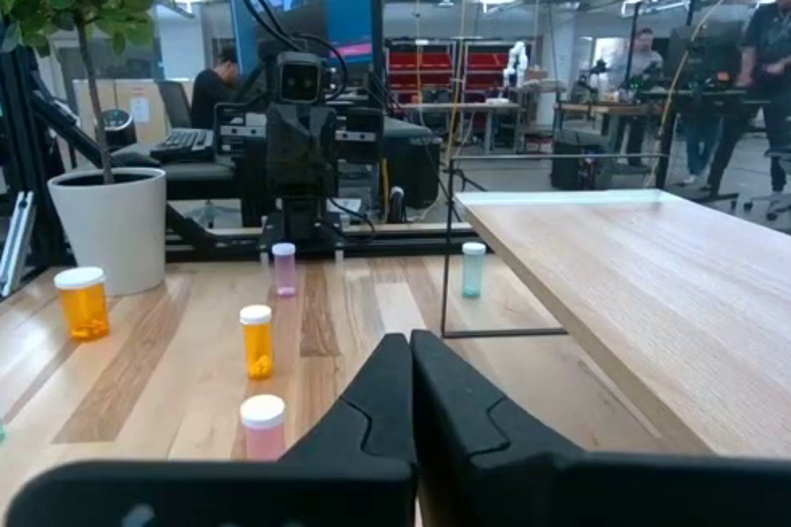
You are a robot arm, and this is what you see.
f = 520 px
the small orange bottle at 79,281 major axis length (inches) ... 3
point-to-point distance the white cap at 261,410–the white pot at 111,215 (inches) ... 15
the white cap at 261,410 camera distance (inches) ... 12
